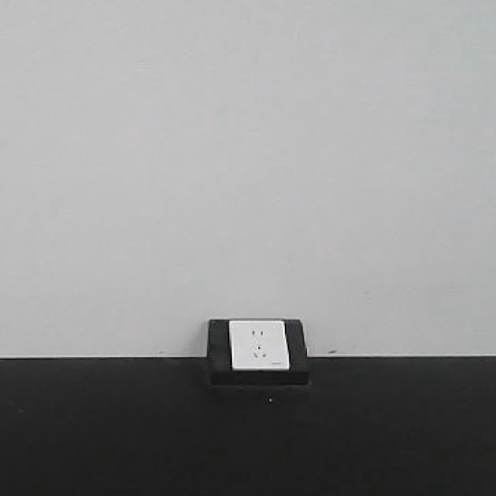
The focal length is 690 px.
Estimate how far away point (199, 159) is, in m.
0.972
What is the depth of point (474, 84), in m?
0.937
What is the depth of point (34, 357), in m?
1.094
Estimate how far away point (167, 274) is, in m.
1.050
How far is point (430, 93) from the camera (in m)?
0.947
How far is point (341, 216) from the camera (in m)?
1.009
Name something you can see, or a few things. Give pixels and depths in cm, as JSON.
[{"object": "black socket housing box", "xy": [241, 352], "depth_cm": 102.6}]
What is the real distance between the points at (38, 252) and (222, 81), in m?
0.359
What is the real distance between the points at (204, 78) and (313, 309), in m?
0.381
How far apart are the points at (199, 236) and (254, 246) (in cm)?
8.4
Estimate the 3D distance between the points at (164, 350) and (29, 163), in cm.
35.4
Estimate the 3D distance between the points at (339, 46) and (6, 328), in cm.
63.5
